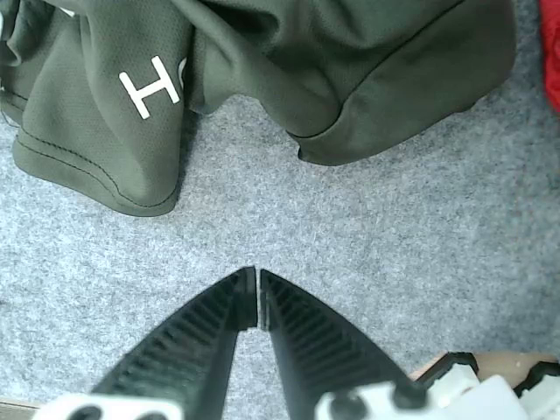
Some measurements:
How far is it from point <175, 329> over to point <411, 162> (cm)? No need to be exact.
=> ~15 cm.
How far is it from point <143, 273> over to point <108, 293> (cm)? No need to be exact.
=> ~3 cm.
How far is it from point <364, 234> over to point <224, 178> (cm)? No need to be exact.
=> ~8 cm.
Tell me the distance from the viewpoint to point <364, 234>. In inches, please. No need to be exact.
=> ~9 in.
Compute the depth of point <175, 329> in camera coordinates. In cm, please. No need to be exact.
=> ~10 cm.
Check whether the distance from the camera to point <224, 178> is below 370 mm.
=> Yes.
